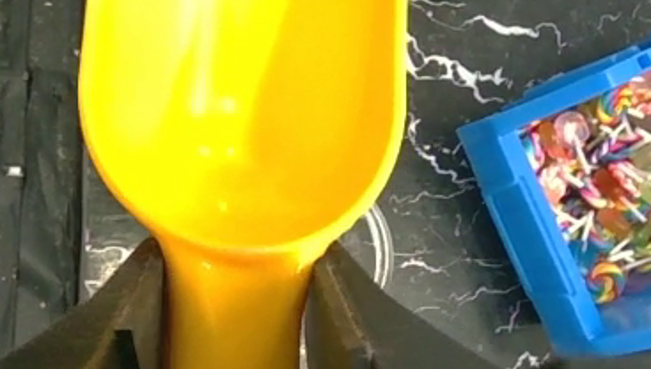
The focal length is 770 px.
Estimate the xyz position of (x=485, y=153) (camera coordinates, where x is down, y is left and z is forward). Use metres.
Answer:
(-0.019, -0.093, 0.467)

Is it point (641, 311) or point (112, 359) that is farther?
point (641, 311)

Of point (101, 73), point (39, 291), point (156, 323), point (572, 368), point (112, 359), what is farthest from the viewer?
point (39, 291)

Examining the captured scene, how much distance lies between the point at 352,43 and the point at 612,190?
0.395 m

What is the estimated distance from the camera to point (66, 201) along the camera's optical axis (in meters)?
0.389

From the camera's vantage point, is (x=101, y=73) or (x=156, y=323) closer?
(x=156, y=323)

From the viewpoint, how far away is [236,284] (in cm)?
12.4

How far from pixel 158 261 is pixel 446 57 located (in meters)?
0.417

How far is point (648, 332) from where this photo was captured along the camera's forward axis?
44.3cm

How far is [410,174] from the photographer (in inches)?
19.18

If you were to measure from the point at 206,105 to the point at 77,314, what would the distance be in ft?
0.218

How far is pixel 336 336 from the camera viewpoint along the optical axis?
96mm

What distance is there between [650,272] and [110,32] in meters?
0.446

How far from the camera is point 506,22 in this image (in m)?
0.547

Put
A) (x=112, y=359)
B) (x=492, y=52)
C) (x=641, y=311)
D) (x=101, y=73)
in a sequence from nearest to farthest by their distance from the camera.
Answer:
(x=112, y=359), (x=101, y=73), (x=641, y=311), (x=492, y=52)

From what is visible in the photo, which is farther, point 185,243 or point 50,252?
point 50,252

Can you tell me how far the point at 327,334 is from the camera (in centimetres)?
10.2

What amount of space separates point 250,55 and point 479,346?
0.369 meters

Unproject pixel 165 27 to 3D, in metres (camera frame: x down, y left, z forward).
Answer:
(-0.032, 0.032, 0.152)

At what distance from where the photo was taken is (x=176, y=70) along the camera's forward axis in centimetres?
15.4

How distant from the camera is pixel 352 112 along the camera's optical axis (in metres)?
0.146

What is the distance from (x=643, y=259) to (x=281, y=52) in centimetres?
41.0

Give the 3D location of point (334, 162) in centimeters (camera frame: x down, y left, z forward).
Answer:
(-0.4, -0.1, 14.3)
